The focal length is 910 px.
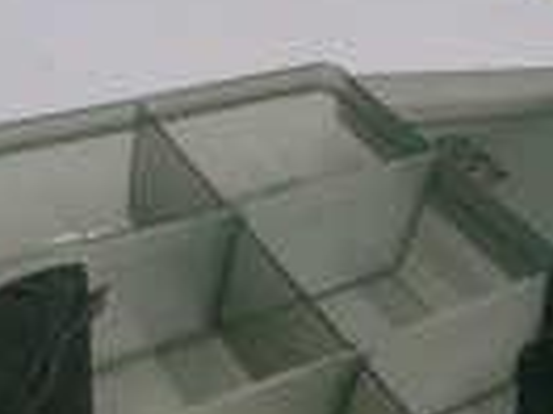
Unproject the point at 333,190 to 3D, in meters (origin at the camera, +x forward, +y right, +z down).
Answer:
(0.228, 0.014, -0.004)

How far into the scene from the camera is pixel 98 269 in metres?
0.20

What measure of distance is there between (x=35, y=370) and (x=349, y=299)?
7.31 inches

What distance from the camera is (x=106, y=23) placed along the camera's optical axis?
35.6 cm

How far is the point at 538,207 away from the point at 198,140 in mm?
116

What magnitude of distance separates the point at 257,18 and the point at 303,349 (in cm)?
21.2

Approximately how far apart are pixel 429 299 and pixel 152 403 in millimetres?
88

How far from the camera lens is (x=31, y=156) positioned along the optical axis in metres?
0.23

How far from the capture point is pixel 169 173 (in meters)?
0.23

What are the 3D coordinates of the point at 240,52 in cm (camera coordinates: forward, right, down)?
(35.5, -1.4, -5.9)

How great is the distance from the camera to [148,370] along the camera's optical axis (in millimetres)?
223

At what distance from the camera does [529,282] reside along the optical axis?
0.21 meters

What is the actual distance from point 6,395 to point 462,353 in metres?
0.15

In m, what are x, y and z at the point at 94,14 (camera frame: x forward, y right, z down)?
(0.360, -0.072, -0.075)

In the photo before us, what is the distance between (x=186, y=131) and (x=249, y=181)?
0.101 feet

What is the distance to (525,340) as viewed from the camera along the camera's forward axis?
0.739 feet

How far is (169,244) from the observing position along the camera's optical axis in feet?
0.67

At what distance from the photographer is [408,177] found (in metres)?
0.24
